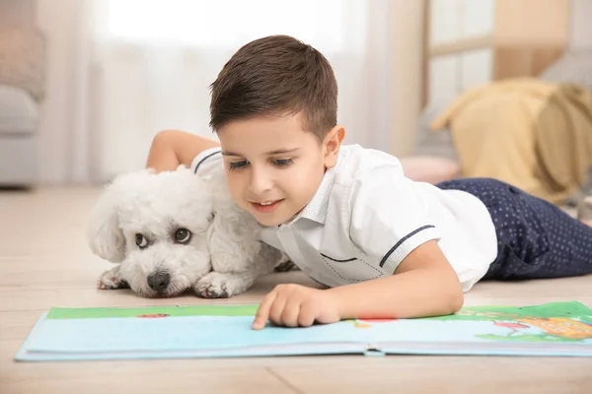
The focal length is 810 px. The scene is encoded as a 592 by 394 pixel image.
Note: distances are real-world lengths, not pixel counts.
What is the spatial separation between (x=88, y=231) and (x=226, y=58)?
3.54 metres

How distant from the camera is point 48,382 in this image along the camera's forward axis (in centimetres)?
80

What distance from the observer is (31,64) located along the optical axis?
14.0 ft

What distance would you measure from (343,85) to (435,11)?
30.8 inches

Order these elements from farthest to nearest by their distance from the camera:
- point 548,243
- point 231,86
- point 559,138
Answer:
point 559,138 → point 548,243 → point 231,86

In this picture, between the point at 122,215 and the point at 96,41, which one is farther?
the point at 96,41

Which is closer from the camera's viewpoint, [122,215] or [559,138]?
[122,215]

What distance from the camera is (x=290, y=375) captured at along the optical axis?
2.76 ft

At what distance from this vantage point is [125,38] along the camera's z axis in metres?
4.65

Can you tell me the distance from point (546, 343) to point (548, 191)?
97.5 inches

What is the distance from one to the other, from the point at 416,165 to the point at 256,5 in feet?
6.08

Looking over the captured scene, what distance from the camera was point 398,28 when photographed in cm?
531

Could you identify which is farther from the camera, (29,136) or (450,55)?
(450,55)

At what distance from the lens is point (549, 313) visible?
1160 millimetres

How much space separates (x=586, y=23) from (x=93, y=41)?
286 cm

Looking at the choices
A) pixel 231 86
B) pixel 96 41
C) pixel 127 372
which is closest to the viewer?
pixel 127 372

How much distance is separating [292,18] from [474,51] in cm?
111

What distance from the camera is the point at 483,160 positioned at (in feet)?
11.3

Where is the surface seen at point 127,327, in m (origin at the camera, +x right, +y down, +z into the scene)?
(-0.21, 0.17, 1.02)

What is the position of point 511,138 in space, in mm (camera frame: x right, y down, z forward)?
(898, -244, 3355)

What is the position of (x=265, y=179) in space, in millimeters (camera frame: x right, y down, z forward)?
(-43, -25, 1152)

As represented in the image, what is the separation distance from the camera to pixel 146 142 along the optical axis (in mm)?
4730

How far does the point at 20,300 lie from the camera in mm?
1293
